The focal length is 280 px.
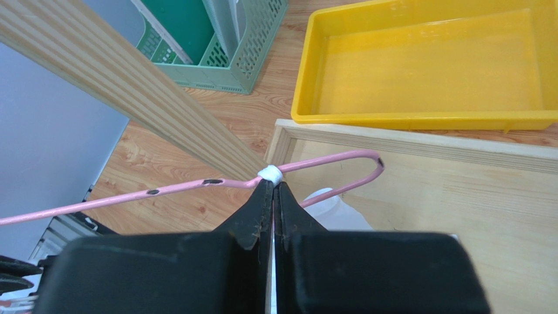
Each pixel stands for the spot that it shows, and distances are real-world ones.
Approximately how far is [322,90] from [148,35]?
48.4 cm

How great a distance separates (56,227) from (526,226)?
939 millimetres

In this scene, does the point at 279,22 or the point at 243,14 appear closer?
the point at 243,14

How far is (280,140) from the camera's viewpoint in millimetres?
487

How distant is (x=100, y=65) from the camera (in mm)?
191

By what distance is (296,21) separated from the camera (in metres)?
0.647

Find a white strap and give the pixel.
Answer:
(270, 175)

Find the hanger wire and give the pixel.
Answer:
[163, 190]

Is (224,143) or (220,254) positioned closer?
(220,254)

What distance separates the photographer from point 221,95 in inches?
25.61

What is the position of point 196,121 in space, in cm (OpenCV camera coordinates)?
(-7.8, -3.4, 28.0)

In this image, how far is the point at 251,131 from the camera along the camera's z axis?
577 millimetres

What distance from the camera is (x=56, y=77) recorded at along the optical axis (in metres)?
0.632

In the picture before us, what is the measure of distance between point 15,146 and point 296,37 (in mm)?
662

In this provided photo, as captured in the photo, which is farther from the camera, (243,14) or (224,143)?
(243,14)

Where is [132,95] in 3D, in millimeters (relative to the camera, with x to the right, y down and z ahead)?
(-110, -47, 215)

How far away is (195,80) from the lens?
65.2cm

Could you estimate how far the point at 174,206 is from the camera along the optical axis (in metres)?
0.581

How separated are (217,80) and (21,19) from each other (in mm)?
463
